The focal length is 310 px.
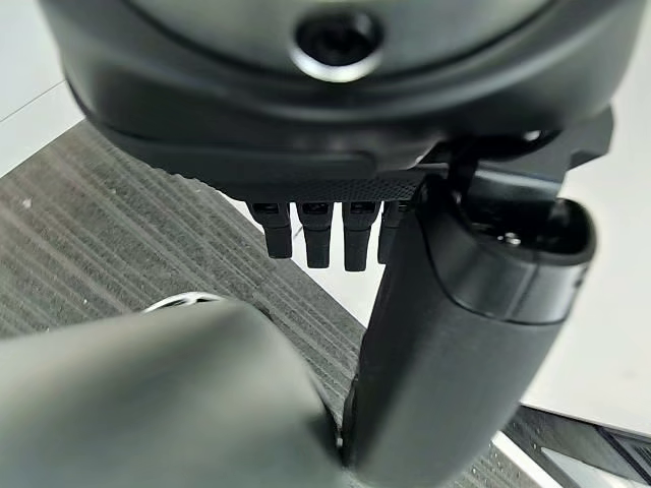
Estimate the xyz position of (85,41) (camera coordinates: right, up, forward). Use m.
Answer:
(-0.038, 0.032, 0.044)

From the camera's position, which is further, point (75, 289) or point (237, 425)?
point (75, 289)

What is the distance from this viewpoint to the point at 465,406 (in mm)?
63

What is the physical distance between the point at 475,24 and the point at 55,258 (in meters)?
0.646

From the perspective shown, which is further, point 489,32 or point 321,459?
point 321,459

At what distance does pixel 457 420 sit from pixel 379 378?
0.059 ft

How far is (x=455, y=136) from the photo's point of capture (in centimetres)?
5.4

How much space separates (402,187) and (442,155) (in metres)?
0.022

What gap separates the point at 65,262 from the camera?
48.6 centimetres

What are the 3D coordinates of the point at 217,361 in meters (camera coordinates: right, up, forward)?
(-0.043, -0.037, 0.107)

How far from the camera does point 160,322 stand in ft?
0.377

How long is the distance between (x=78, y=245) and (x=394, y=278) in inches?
24.20

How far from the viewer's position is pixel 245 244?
0.587 m

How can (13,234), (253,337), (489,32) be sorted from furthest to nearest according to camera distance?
(13,234) → (253,337) → (489,32)

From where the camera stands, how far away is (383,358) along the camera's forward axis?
66mm

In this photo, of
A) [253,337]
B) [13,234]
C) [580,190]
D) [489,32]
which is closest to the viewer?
[489,32]

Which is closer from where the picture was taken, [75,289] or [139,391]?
[139,391]

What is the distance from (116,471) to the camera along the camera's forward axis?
0.066 m

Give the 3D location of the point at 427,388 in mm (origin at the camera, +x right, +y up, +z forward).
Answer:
(18, -27, 62)

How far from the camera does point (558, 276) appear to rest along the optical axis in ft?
0.161

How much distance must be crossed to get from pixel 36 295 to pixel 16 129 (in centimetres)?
24.6

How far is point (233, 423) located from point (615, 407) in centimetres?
35.6

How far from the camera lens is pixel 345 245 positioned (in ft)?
0.489
